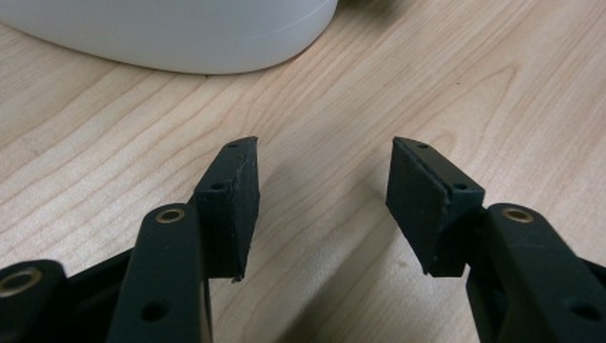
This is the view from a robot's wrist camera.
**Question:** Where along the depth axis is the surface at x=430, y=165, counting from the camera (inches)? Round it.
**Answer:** 3 inches

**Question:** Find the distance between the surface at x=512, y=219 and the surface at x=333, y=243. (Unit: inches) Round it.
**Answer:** 2 inches

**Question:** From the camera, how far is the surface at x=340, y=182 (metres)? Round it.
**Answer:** 0.11 metres

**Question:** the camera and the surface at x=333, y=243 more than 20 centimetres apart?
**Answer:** no

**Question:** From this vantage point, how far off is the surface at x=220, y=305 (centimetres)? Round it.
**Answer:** 10 centimetres

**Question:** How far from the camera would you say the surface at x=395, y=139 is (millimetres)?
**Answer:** 97 millimetres

